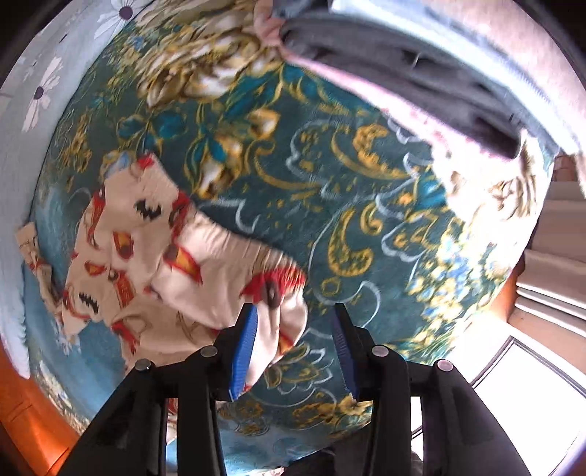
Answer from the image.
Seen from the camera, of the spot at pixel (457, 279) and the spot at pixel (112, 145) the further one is the spot at pixel (112, 145).
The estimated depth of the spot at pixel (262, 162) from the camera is 19.3 centimetres.
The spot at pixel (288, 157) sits 19.0 centimetres from the camera.
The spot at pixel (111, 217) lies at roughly 20.2 centimetres from the camera.
